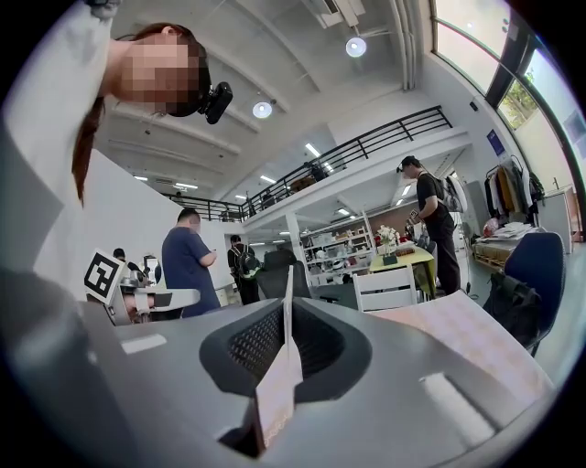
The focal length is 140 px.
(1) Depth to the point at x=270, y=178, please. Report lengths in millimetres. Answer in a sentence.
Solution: From the viewpoint of this photo, the point at x=270, y=178 is 7383 mm away.
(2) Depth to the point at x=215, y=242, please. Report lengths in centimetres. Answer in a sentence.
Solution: From where the picture was taken, the point at x=215, y=242 is about 308.3 cm away.
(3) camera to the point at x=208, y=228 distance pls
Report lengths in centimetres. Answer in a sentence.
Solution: The distance between the lens and the point at x=208, y=228 is 302.6 cm.
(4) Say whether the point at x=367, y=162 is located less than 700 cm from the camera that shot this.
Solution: yes
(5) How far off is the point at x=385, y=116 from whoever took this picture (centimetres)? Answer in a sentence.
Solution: The point at x=385, y=116 has a depth from the camera of 276.6 cm.
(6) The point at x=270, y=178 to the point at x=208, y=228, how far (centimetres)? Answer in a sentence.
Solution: From the point at x=270, y=178 to the point at x=208, y=228 it is 529.1 cm.
